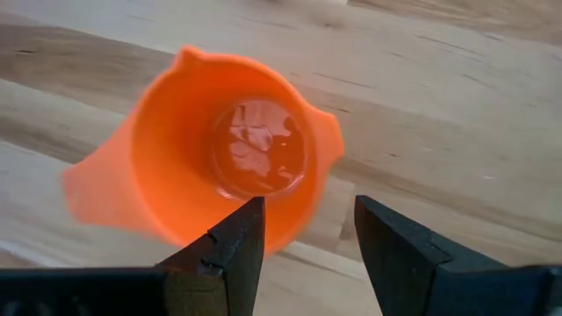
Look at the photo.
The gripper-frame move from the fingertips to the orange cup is 0.047 m left, 0.009 m up and 0.059 m forward.
